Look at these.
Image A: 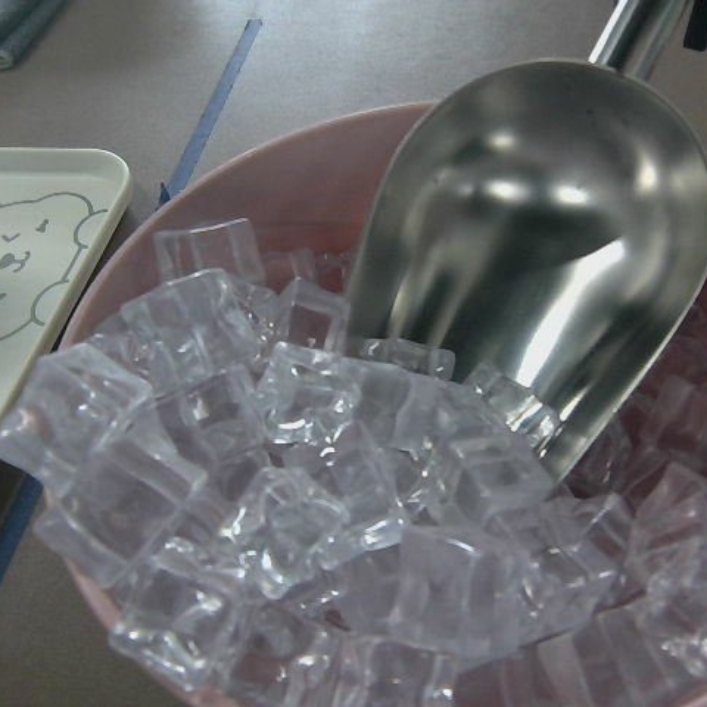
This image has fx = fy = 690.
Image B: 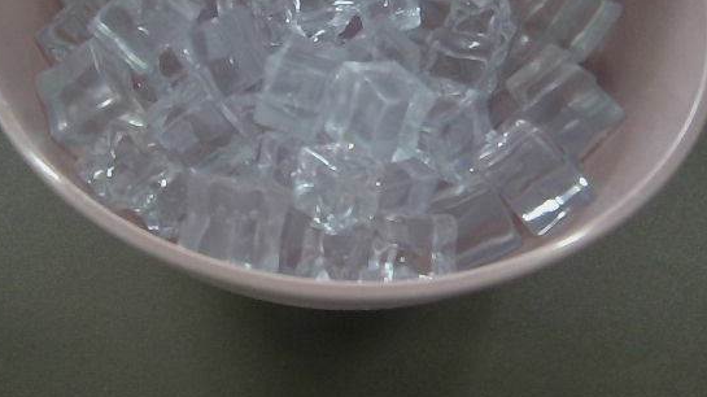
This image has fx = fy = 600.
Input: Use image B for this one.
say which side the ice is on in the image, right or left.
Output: Right.
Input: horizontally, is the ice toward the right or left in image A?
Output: Left.
